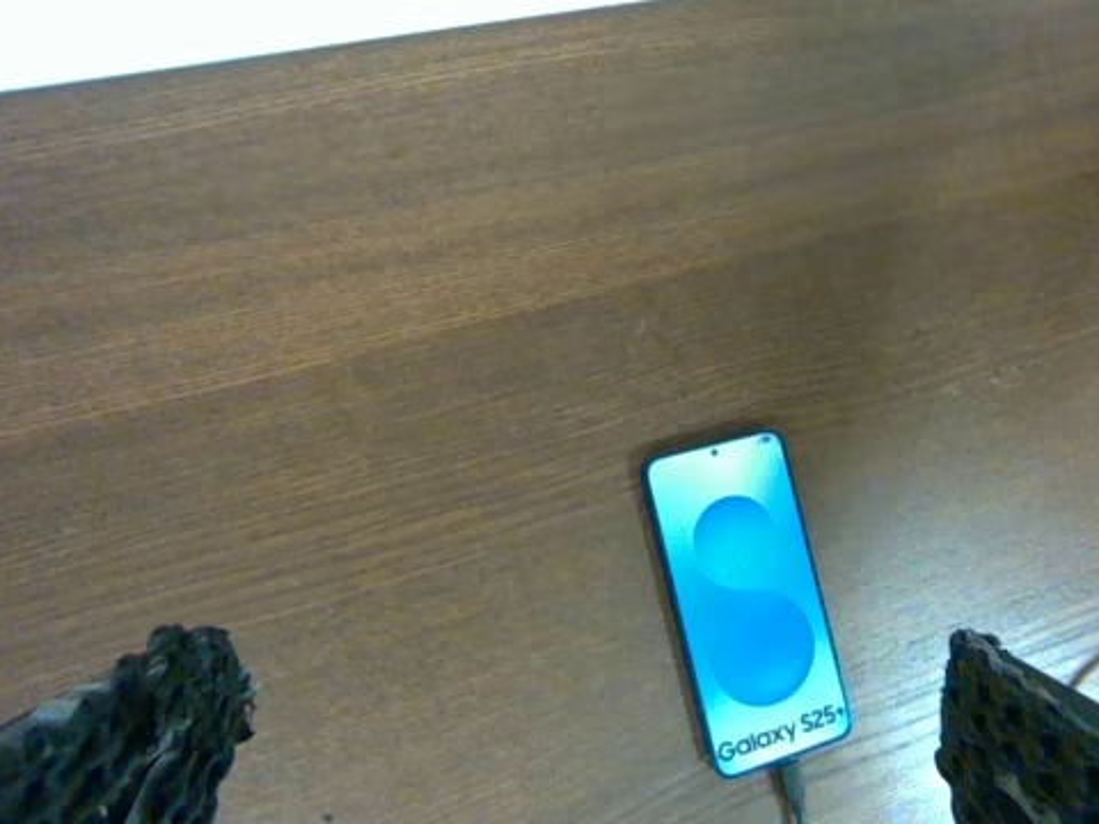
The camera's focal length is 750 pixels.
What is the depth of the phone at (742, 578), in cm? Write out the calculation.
True size ≈ 15.6 cm
Edge pixels: (710, 444), (786, 758)
Size in pixels = √((786 - 710)² + (758 - 444)²) = 323 px
Depth = focal length × true size / size in pixels = 750 × 15.6 / 323 = 36.2 cm
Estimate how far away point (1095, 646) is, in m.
0.42
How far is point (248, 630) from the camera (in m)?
0.32
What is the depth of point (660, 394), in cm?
37.6
